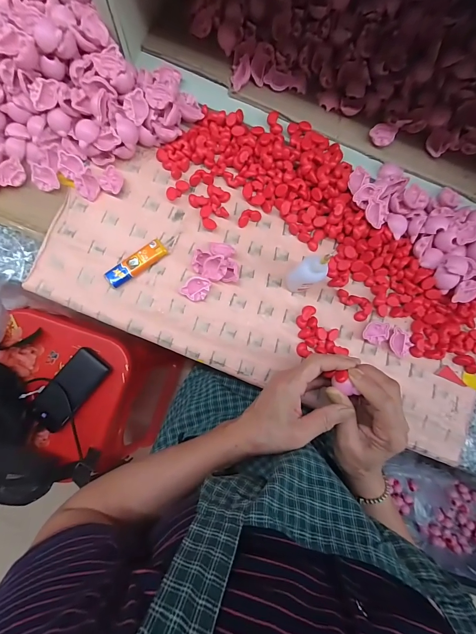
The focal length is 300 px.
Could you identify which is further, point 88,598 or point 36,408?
point 36,408

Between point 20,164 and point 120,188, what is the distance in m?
0.13

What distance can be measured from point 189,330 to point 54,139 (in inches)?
11.39

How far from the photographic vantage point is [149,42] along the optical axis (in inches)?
16.02

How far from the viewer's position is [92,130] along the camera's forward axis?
35.3 cm

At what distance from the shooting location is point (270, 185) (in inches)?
15.36

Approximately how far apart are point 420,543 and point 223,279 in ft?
4.35

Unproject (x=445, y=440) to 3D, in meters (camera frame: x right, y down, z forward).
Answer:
(0.264, 0.157, 0.376)

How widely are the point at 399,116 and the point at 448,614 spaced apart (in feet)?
1.75

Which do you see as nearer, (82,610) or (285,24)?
(82,610)

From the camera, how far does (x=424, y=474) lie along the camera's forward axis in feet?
3.29

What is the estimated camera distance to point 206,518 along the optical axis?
0.22 metres

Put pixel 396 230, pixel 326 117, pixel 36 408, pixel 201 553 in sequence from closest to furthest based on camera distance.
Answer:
pixel 201 553
pixel 396 230
pixel 326 117
pixel 36 408

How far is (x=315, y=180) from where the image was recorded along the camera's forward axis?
37.9cm

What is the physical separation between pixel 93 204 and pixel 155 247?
10.2 centimetres

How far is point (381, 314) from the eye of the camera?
1.242 feet

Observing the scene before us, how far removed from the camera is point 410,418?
0.38 metres

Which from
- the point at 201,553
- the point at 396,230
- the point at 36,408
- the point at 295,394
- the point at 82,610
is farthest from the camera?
the point at 36,408

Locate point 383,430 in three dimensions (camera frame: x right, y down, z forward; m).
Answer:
(0.147, 0.114, 0.298)

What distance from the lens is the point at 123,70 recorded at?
1.138 feet

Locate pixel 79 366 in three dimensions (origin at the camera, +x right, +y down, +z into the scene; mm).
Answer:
(-306, 96, 571)

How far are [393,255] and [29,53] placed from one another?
0.47 m
